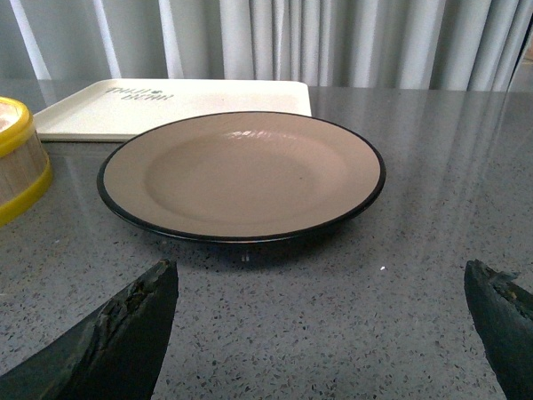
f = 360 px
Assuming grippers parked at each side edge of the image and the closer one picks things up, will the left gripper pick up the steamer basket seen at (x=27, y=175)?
yes

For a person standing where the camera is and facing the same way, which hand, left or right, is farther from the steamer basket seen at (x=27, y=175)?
right

